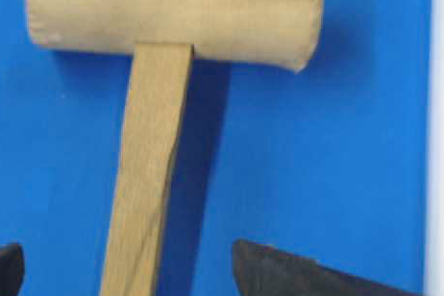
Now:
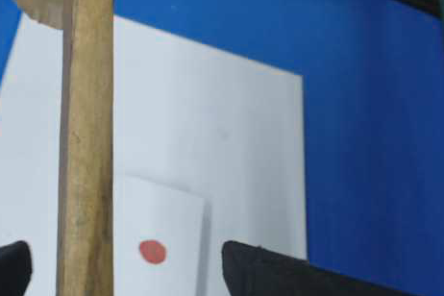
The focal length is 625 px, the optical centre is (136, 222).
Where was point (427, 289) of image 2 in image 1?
out of view
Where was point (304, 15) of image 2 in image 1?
out of view
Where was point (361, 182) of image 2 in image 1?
out of view
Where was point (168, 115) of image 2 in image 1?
out of view
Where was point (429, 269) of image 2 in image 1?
out of view
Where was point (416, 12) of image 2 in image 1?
out of view
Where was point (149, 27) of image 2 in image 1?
out of view
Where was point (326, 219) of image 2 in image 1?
out of view
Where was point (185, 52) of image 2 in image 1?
out of view
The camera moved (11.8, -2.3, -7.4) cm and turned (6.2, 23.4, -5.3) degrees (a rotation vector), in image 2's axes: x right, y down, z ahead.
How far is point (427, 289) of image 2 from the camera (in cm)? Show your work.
Same point in image 1: out of view, so can't triangulate
Depth by eye ~ 44.4 cm
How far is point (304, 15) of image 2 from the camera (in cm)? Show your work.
Same point in image 1: out of view, so can't triangulate
Depth by eye ~ 54.5 cm
